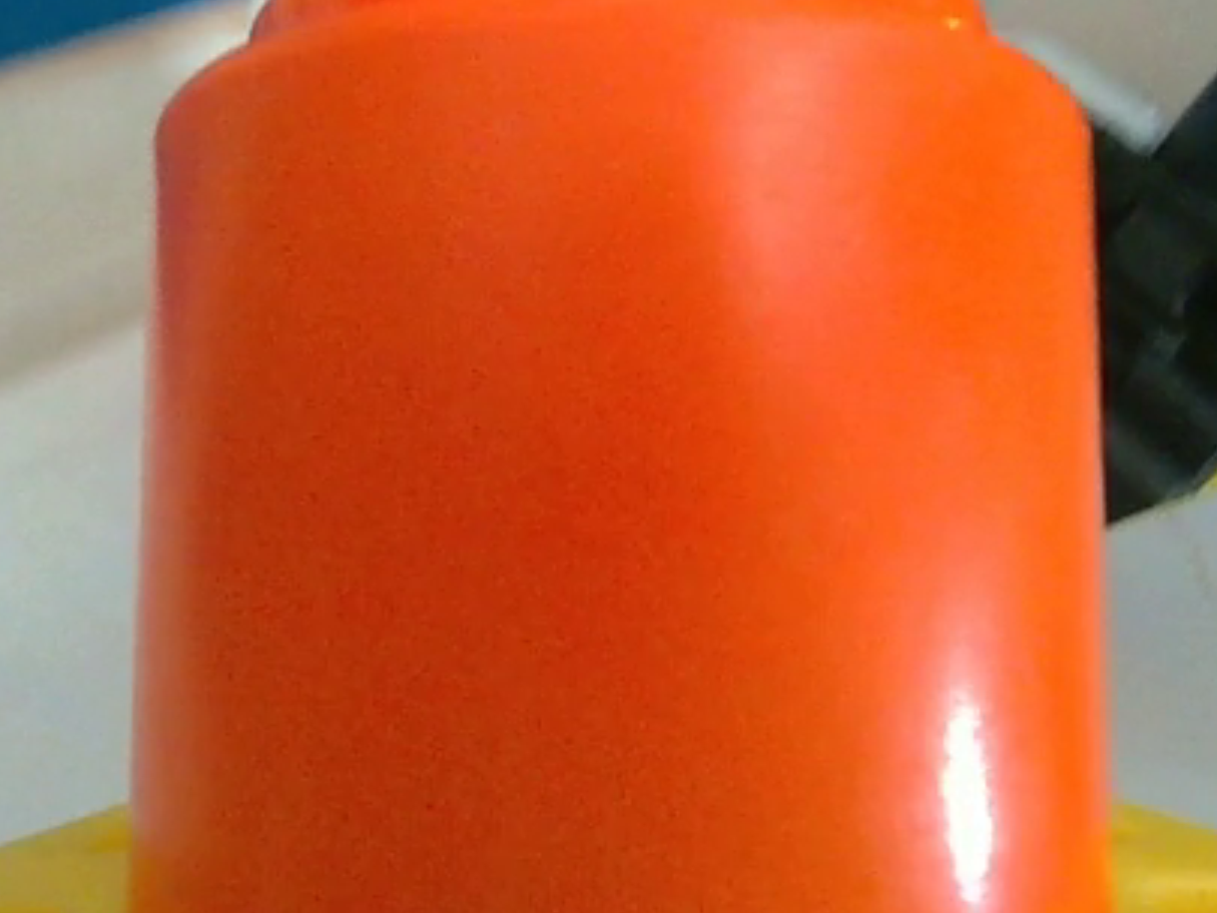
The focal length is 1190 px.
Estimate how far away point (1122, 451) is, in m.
0.204
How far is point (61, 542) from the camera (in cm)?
44.4
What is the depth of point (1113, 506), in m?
0.205
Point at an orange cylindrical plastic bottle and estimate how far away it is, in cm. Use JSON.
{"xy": [620, 458], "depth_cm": 5.4}
